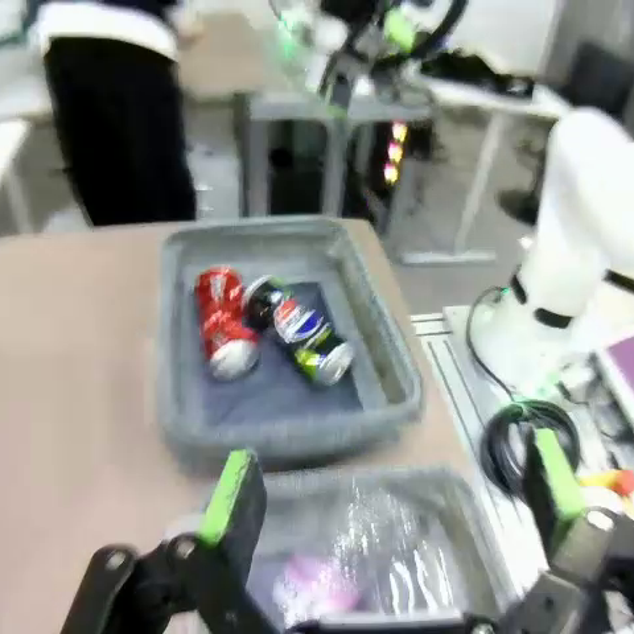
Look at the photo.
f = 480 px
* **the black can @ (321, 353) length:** 13.9 cm
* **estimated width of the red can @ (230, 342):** 5.4 cm
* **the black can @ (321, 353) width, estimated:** 4.8 cm
